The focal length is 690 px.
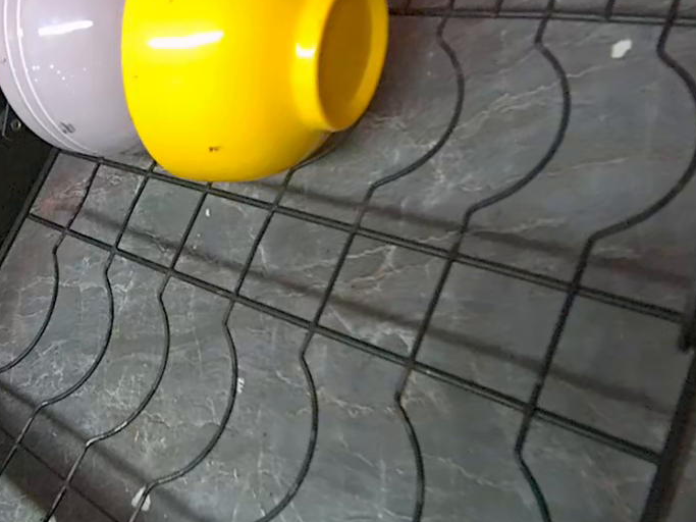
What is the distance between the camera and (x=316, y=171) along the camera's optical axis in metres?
0.298

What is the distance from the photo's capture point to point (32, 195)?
1.049 feet

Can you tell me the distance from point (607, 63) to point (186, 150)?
0.493 feet

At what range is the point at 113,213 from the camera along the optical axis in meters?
0.333

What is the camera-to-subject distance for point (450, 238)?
0.882 feet

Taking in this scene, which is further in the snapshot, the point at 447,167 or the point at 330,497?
the point at 447,167

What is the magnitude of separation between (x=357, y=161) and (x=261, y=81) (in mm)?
80

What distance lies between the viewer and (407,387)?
255 millimetres

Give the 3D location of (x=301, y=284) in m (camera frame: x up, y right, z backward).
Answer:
(-0.008, -0.021, -0.281)

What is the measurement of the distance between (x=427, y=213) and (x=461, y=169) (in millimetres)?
20

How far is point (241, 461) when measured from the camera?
0.264 m

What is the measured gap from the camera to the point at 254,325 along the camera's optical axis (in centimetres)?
28.1

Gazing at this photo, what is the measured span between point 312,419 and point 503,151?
0.114 meters

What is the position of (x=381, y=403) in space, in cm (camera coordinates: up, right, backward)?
(-4.5, 0.8, -25.6)

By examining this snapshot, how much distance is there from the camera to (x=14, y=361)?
31.6 cm

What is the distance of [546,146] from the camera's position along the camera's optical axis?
270 millimetres

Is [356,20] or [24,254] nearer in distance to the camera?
[356,20]

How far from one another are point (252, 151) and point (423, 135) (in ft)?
0.256

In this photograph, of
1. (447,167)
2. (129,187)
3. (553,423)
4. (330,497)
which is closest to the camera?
(553,423)

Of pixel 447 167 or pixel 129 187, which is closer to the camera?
pixel 447 167

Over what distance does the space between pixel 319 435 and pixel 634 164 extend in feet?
0.440

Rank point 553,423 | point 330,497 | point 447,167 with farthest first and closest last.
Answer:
1. point 447,167
2. point 330,497
3. point 553,423

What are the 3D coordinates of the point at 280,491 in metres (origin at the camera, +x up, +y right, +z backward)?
(-0.077, -0.026, -0.255)
